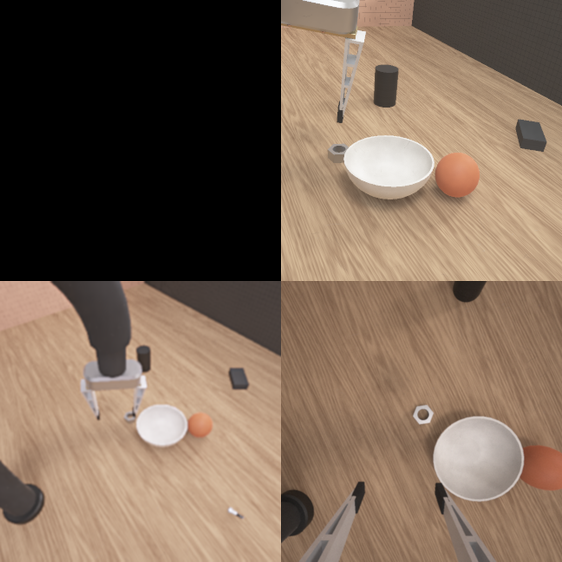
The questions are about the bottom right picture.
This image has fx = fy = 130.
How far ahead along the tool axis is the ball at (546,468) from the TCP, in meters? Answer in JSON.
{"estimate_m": 0.039}
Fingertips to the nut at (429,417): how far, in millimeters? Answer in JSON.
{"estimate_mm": 133}
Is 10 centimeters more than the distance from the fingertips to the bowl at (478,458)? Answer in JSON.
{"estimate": false}
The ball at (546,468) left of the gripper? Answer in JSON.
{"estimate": false}
